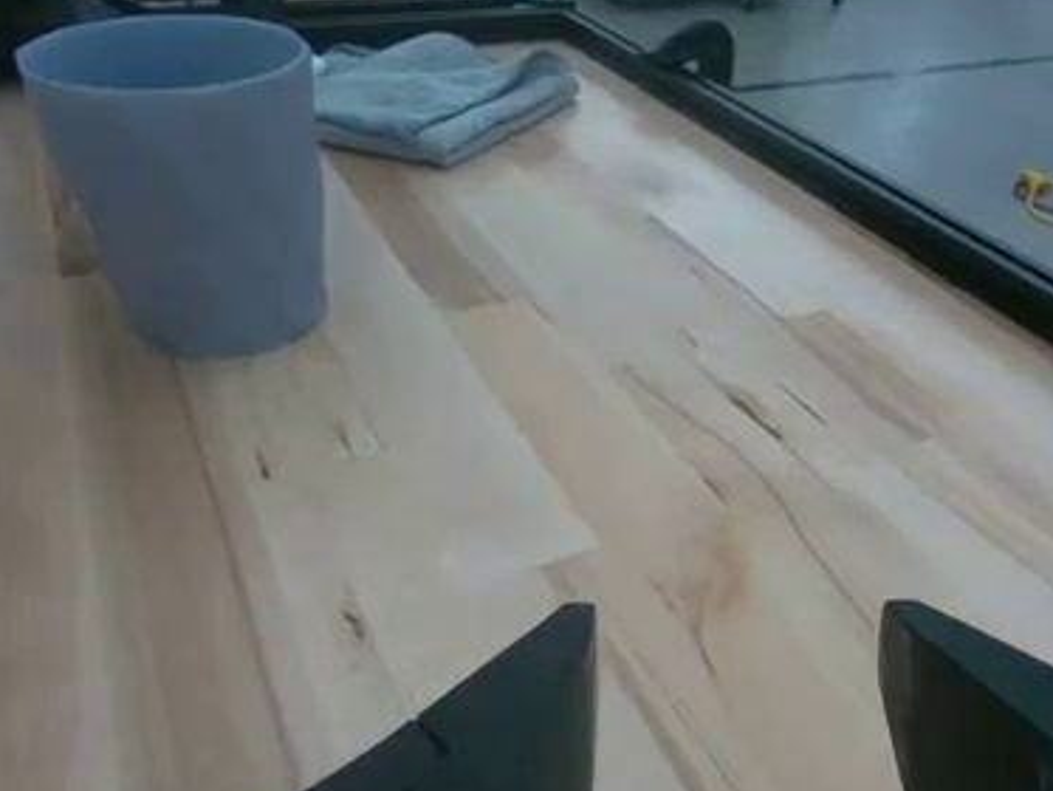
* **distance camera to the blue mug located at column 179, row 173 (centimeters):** 28.5
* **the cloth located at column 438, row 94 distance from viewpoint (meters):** 0.531
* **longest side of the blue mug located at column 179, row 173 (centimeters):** 12.3
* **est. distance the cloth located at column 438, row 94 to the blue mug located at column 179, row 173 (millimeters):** 278
